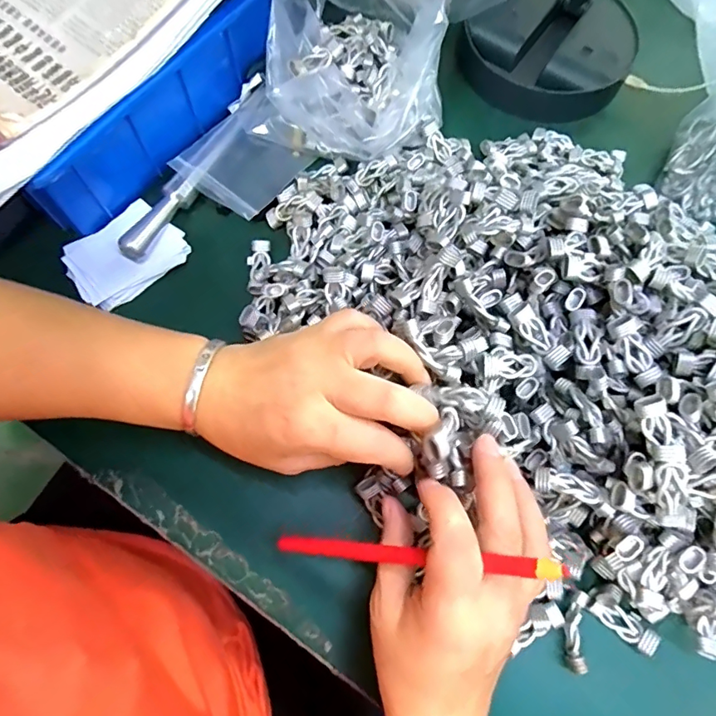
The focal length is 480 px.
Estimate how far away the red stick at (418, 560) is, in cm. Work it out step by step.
Edge pixels: (277, 543), (568, 571)
Physical span: about 15.3 cm
Span in the image = sqrt((568 - 277)^2 + (571 - 543)^2) = 292 px
Distance from the camera = focal length * physical span / span in the image = 480 * 15.3 / 292 = 25.2 cm
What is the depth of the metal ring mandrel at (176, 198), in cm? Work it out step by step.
Edge pixels: (231, 119), (125, 257)
Physical span: about 14.0 cm
Span in the image = sqrt((231 - 125)^2 + (257 - 119)^2) = 174 px
Distance from the camera = focal length * physical span / span in the image = 480 * 14.0 / 174 = 38.6 cm
